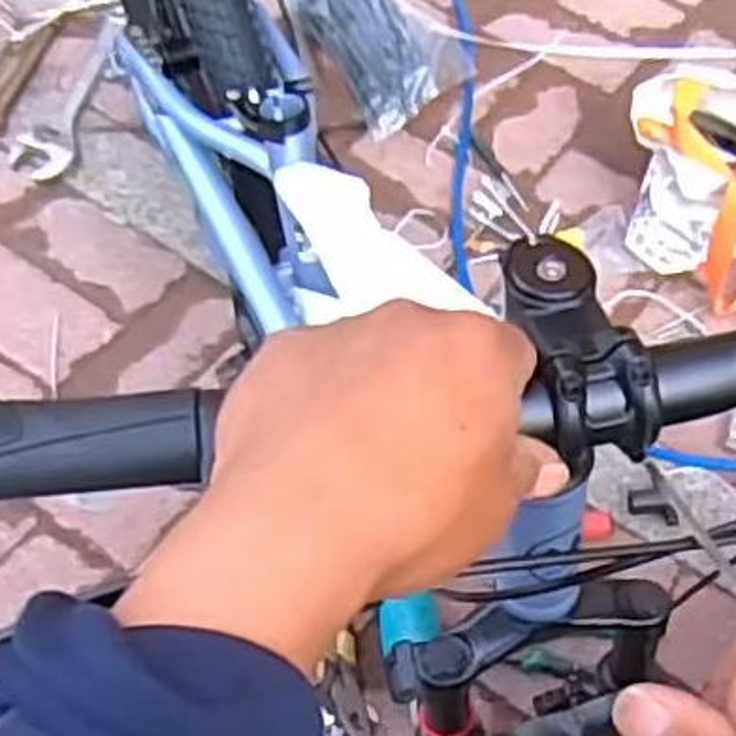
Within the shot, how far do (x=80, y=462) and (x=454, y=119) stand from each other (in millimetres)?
1028

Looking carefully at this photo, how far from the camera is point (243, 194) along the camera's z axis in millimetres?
933

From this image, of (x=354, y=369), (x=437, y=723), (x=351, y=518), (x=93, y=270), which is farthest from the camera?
(x=93, y=270)

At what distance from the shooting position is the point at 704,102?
1132 mm

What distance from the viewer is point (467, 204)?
1.24m

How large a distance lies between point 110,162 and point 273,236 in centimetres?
47.1

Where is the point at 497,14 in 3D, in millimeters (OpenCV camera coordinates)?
(173, -463, 1430)

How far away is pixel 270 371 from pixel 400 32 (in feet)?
3.44

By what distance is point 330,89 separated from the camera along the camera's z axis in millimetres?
1351

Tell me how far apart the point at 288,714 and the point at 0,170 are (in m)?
1.15

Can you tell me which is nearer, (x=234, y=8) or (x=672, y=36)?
(x=234, y=8)

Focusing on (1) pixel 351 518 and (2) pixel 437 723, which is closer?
(1) pixel 351 518

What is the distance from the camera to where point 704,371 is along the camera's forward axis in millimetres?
384

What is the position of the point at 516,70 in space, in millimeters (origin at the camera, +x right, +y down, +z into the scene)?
(192, -377, 1380)

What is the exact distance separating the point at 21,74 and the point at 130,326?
420 mm

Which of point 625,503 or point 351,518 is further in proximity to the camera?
point 625,503

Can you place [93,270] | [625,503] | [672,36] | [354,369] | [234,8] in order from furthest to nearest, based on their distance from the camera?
[672,36]
[93,270]
[625,503]
[234,8]
[354,369]

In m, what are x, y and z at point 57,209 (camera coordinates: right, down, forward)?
(-0.336, -0.173, 1.271)

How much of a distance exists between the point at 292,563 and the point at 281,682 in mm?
32

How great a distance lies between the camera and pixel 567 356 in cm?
38.7

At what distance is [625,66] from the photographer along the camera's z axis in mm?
1380

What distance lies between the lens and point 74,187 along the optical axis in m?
1.29

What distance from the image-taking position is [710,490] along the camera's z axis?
100.0 centimetres
